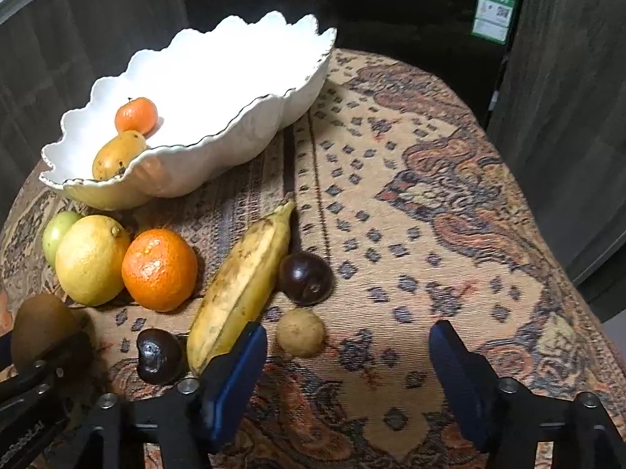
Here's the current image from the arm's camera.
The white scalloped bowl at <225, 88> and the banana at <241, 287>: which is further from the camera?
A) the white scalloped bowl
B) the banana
A) the white scalloped bowl
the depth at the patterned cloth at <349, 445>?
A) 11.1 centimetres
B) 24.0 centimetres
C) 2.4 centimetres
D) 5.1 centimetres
A) 11.1 centimetres
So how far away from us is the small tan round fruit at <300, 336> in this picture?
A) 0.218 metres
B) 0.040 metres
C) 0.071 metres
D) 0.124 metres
D) 0.124 metres
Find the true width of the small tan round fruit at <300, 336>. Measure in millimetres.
22 millimetres.
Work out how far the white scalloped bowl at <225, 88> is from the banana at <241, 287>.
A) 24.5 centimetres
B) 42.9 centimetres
A) 24.5 centimetres
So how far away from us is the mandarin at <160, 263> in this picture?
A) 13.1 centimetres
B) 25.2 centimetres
A) 13.1 centimetres
